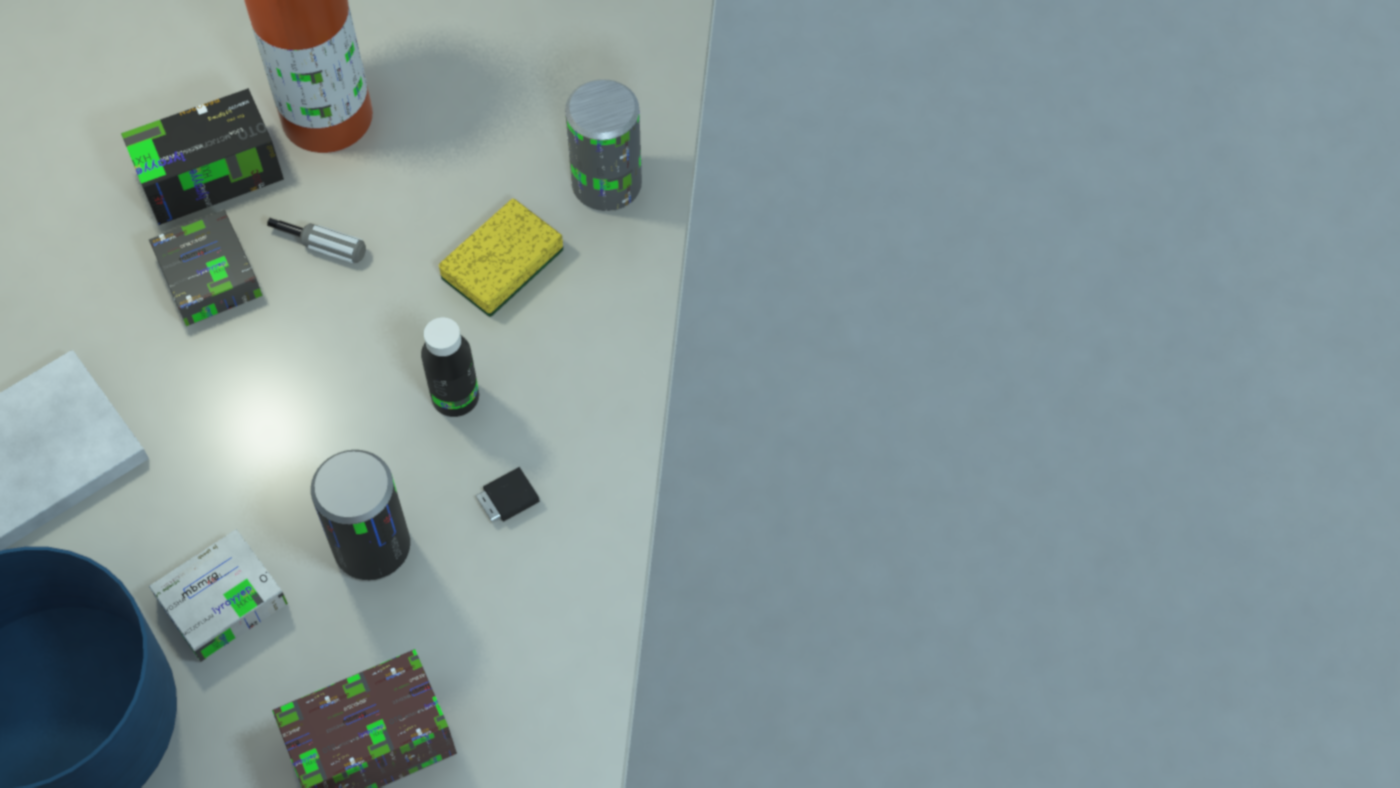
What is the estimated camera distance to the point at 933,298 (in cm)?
286.1

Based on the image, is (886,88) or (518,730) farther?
(886,88)

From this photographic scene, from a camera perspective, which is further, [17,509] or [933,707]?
[933,707]

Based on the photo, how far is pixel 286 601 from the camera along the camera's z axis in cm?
166.8

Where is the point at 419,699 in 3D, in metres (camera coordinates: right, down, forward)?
(-0.220, 0.240, 1.565)

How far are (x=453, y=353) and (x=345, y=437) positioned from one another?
5.64 inches

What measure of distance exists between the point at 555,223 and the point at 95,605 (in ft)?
1.76

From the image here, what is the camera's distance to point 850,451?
2.74m

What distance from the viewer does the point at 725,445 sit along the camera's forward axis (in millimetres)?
2746

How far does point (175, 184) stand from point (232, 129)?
0.07 m

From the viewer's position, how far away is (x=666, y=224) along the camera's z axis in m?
1.86

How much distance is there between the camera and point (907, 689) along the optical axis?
257.9cm

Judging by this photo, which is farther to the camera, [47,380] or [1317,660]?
[1317,660]

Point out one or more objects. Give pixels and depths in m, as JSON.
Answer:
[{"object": "box", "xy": [366, 728], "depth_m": 1.553}]

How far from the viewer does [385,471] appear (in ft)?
5.24

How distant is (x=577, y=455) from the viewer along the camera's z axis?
1.74 m

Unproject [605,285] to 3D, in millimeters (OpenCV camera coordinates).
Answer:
(-86, -99, 1825)

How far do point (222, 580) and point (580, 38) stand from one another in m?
0.65
